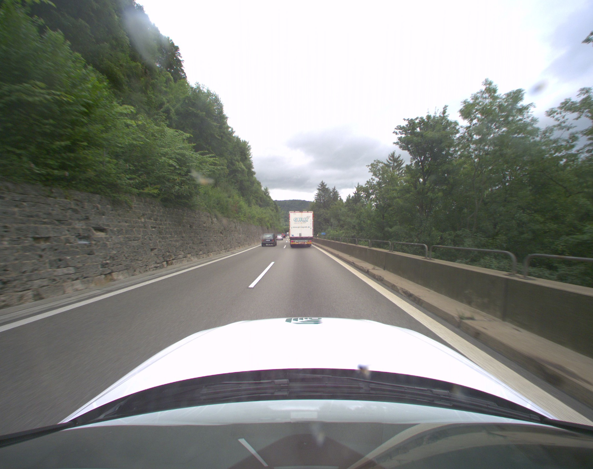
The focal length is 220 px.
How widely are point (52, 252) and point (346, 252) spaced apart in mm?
13679

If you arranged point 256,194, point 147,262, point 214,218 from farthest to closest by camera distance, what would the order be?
point 256,194, point 214,218, point 147,262

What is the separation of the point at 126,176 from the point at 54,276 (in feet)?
15.0

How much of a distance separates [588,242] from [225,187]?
99.4 feet

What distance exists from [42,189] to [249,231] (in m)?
25.0

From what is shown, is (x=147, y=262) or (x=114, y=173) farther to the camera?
(x=147, y=262)

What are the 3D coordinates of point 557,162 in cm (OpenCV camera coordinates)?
(1534, -414, 1323)

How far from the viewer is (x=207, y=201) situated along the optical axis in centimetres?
1765

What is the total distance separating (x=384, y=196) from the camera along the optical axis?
20734mm

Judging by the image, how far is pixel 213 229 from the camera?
17.0 meters

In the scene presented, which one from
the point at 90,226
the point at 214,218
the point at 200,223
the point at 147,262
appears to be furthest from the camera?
the point at 214,218

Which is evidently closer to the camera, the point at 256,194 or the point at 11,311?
the point at 11,311

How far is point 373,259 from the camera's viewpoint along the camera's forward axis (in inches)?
386

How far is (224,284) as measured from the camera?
6752 millimetres

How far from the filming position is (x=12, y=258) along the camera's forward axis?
191 inches

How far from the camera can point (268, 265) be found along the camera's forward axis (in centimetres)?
1077

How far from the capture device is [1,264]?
15.3 ft

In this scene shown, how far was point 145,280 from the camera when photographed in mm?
7471

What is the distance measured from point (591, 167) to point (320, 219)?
6401 centimetres

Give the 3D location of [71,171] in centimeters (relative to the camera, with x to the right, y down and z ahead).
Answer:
(-717, -189, 694)

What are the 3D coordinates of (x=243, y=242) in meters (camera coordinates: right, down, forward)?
(-6.54, 1.04, 25.45)

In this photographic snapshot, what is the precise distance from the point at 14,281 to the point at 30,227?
1319 mm

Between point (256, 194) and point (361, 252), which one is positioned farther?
point (256, 194)
